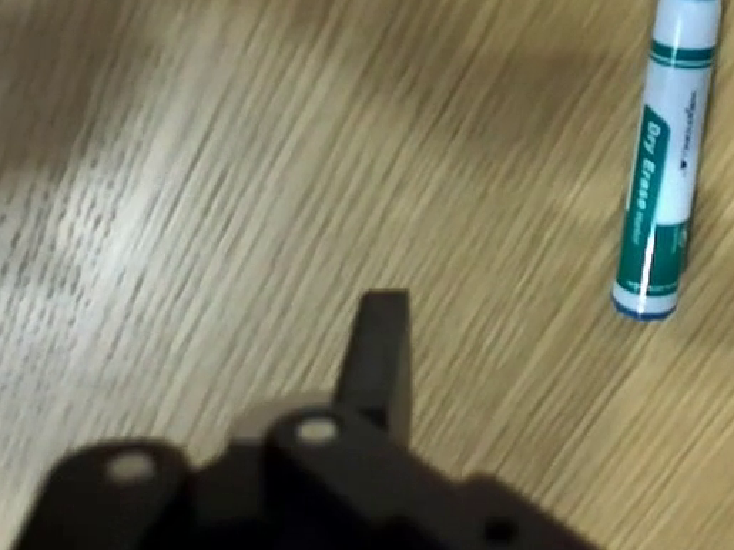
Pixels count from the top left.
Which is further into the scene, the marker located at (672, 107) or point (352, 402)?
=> The marker located at (672, 107).
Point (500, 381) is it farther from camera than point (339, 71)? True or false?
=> True.
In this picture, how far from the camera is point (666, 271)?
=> 28cm.
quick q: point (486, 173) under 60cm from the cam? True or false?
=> True.
